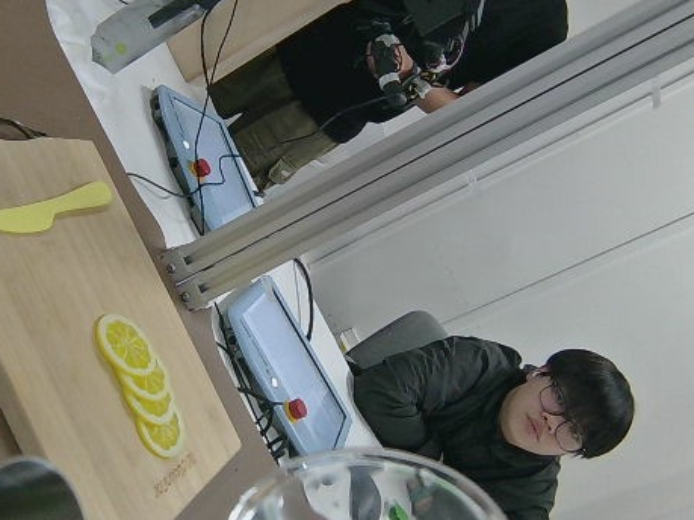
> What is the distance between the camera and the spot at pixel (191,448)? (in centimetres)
58.3 centimetres
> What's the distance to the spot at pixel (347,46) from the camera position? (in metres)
1.636 metres
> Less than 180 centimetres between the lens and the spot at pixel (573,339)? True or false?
False
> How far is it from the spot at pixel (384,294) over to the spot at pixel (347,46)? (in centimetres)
123.5 centimetres
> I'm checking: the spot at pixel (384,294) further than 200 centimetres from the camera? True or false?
True
